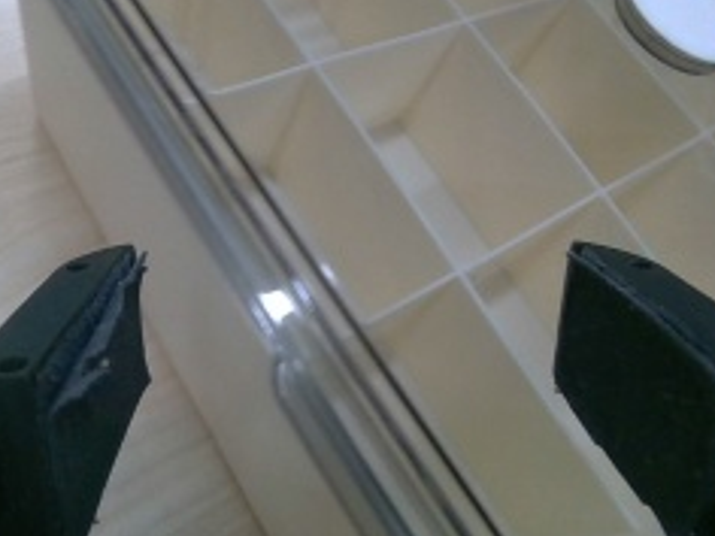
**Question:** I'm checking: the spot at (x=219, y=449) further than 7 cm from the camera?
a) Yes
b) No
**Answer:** a) Yes

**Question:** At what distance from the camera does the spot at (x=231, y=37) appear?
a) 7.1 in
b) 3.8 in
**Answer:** a) 7.1 in

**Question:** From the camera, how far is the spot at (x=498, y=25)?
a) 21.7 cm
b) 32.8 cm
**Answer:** a) 21.7 cm

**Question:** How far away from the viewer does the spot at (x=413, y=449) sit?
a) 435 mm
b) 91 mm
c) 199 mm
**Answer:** b) 91 mm

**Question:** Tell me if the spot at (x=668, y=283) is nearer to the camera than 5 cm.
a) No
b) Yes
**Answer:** a) No

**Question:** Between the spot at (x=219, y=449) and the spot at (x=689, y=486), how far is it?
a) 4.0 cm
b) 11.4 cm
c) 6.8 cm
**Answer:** b) 11.4 cm

